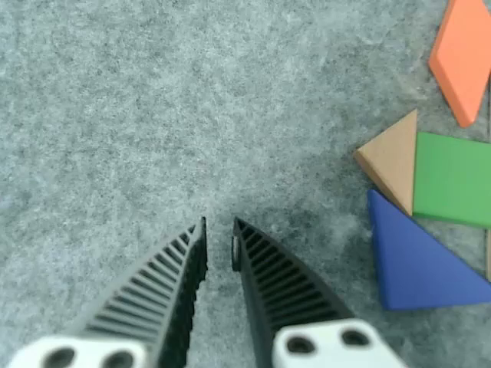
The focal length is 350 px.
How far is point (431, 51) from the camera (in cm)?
16.6
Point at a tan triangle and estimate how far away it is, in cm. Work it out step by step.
Pixel: (386, 157)
Endpoints: (356, 159), (413, 162)
Apparent size = √((413 - 356)² + (162 - 159)²) = 57 px
Real size ≈ 2.3 cm
Distance from the camera = focal length × real size / apparent size = 350 × 2.3 / 57 = 14.1 cm
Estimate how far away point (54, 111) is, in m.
0.166
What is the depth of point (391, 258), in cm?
13.7
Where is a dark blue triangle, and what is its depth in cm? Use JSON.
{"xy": [422, 275], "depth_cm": 13.6}
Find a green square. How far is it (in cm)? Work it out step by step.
Pixel: (453, 170)
Endpoints: (451, 221), (456, 138)
Apparent size = √((456 - 451)² + (221 - 138)²) = 83 px
Real size ≈ 3.6 cm
Distance from the camera = focal length × real size / apparent size = 350 × 3.6 / 83 = 15.2 cm
